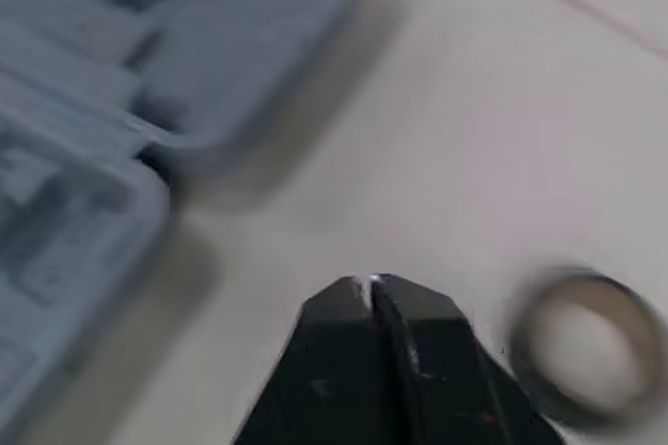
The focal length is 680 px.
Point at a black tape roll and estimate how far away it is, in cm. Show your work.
Position in the image: (587, 290)
Edges: (536, 288), (643, 416)
Apparent size = sqrt((643 - 536)^2 + (416 - 288)^2) = 167 px
Physical size ≈ 4.3 cm
Depth = focal length * physical size / apparent size = 680 * 4.3 / 167 = 17.5 cm
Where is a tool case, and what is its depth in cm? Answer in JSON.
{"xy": [14, 25], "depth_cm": 21.8}
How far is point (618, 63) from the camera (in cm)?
24.4
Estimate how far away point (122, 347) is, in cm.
17.2
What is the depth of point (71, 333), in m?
0.166
